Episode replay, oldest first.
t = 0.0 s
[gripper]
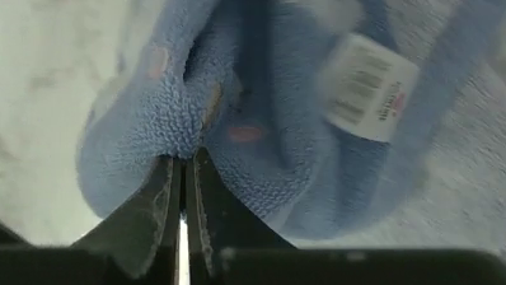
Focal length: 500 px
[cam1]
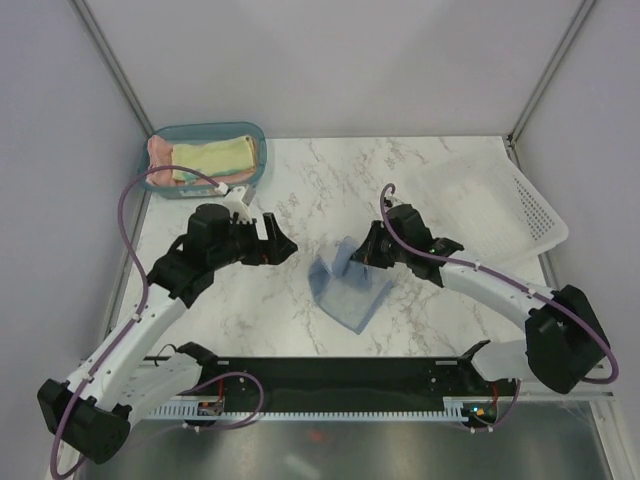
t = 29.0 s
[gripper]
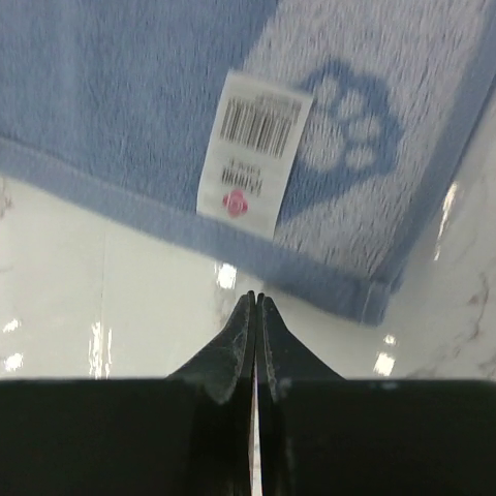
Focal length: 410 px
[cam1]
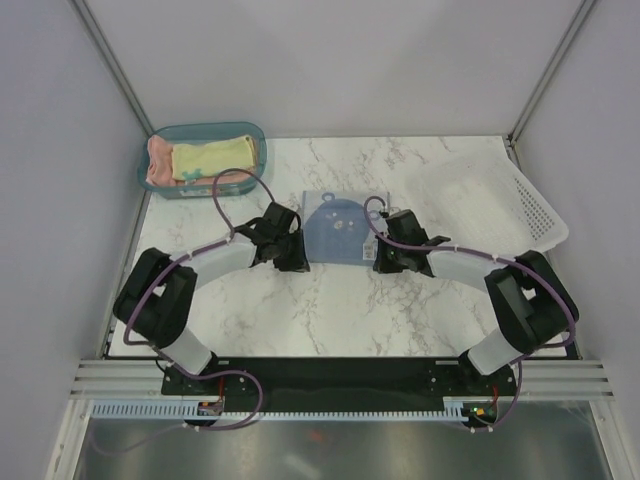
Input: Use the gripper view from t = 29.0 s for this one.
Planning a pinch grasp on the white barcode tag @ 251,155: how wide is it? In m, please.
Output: 0.03 meters
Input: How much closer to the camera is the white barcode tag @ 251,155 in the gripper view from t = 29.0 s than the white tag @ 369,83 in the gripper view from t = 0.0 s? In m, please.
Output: 0.05 meters
